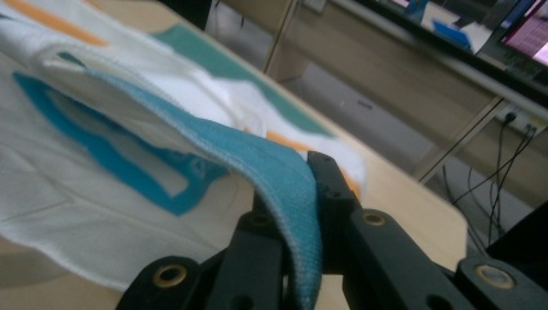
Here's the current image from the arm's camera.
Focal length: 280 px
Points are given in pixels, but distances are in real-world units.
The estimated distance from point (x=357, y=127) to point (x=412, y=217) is 1.81 m.
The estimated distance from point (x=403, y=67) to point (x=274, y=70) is 0.87 m.
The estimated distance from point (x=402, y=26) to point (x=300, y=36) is 0.83 m.
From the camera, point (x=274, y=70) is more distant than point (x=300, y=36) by 0.27 m.
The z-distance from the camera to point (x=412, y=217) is 0.41 m.
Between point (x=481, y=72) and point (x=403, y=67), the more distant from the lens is point (x=403, y=67).
